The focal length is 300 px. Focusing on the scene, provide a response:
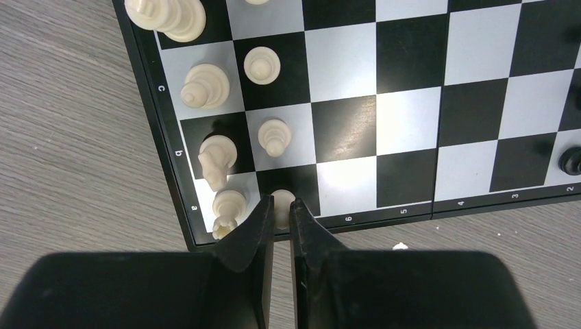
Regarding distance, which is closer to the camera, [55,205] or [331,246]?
[331,246]

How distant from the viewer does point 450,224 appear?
0.632ft

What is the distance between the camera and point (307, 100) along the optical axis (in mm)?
140

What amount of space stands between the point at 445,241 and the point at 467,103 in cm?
9.8

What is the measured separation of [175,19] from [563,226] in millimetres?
263

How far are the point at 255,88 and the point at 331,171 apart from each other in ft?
0.188

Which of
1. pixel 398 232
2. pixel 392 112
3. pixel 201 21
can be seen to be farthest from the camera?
pixel 398 232

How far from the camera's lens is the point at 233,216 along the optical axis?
0.148 meters

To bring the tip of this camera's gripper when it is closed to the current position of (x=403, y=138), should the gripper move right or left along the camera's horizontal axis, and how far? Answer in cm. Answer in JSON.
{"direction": "right", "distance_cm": 6.3}

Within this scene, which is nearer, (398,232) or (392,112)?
(392,112)

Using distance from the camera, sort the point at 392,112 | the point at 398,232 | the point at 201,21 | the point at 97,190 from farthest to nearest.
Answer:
the point at 398,232
the point at 97,190
the point at 392,112
the point at 201,21

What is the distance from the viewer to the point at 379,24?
0.129 m

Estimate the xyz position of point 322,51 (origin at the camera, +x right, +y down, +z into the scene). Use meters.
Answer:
(0.016, -0.052, 0.132)

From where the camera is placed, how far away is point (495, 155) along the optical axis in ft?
0.515

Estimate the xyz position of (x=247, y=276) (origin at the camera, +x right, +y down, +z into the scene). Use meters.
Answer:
(-0.009, 0.024, 0.065)

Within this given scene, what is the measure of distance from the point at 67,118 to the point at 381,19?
0.163m

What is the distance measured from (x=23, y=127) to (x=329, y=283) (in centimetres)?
18.6

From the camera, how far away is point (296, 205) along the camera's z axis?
0.129m

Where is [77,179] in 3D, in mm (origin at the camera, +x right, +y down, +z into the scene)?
(-119, 6, 167)

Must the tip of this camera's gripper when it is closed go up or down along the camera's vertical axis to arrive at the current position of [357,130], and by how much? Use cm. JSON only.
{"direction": "up", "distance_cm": 3.7}

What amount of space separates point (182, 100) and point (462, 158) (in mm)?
143

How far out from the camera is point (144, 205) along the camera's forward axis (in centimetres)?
17.5

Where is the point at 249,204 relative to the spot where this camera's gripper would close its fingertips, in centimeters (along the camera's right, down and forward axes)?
(-1.7, 0.2, 1.0)

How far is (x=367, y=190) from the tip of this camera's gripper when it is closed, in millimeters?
48

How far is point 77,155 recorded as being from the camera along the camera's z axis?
0.161 m

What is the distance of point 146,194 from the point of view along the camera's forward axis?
173 mm

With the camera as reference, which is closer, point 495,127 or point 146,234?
point 495,127
